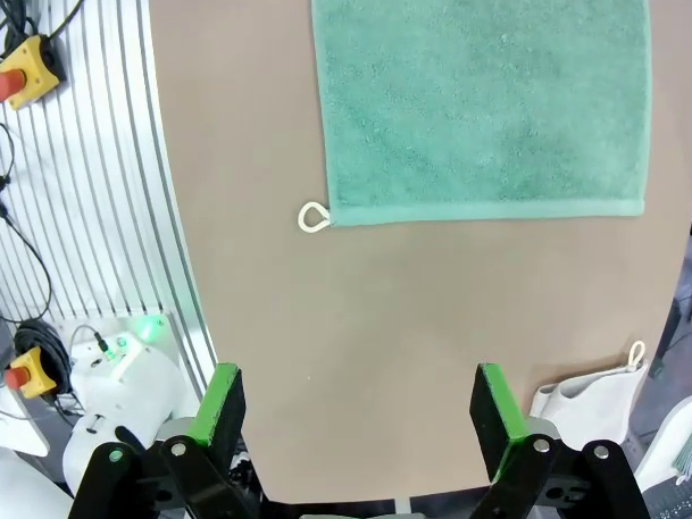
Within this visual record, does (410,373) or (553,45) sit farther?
(410,373)

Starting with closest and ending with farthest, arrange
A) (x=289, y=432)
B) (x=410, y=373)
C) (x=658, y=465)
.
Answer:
(x=410, y=373), (x=289, y=432), (x=658, y=465)

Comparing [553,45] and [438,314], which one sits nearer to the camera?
[553,45]

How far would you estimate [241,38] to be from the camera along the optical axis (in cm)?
31.5

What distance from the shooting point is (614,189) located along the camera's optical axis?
0.371 metres

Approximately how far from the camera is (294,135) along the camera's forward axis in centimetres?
35.3

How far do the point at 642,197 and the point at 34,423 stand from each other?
1.132 meters

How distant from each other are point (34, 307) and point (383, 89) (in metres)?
0.683

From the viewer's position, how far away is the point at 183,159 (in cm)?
35.9

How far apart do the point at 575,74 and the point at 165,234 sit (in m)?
0.534

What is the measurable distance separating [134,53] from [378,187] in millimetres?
366

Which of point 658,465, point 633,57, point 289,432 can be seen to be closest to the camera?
point 633,57

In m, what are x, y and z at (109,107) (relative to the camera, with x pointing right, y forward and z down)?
(-0.314, 0.461, -0.204)

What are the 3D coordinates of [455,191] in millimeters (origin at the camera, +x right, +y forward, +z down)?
(102, 375, -64)

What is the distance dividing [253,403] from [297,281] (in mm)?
182

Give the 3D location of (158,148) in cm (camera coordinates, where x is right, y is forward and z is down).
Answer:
(-24.4, 48.8, -14.6)

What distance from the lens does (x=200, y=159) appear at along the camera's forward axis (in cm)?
36.0

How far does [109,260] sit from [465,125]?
1.701 ft

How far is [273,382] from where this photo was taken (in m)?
0.466

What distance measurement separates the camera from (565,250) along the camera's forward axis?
1.318 ft

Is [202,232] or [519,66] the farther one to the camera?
[202,232]

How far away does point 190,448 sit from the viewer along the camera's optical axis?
0.301 ft

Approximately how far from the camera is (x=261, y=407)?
0.482 m
